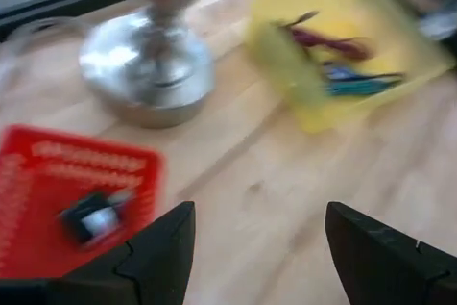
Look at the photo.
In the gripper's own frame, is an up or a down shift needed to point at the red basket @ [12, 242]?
down
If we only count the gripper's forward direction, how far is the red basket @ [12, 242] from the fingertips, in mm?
91 mm
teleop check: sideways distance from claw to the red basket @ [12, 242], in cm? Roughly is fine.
17 cm left
